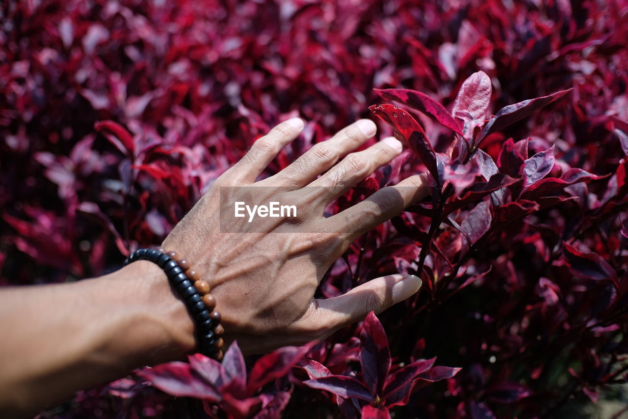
Operator: Tell me the distance between point column 307, row 178 and point column 587, row 262.
A: 177 mm
B: 64 mm
C: 126 mm
D: 89 mm
Robot: A
Operator: Report the depth value at the beaded bracelet at column 190, row 296.
A: 334 mm
B: 166 mm
C: 82 mm
Robot: A
Operator: Compute the depth of point column 205, row 223 in camera coordinates.
A: 369 mm
B: 1568 mm
C: 3233 mm
D: 761 mm
Robot: A
Operator: How far is point column 587, row 262 from where the picture was taken?
A: 369 mm
B: 1169 mm
C: 208 mm
D: 657 mm
Robot: A
Operator: What's the spatial distance between the beaded bracelet at column 190, row 296 and point column 205, row 223?
A: 13 mm
B: 53 mm
C: 26 mm
Robot: B
Operator: Does point column 440, row 201 fall at a range of less than 790 mm from the camera?
A: No
B: Yes
Robot: B
Operator: What's the depth to point column 307, row 178?
A: 174 mm
B: 374 mm
C: 80 mm
Robot: B
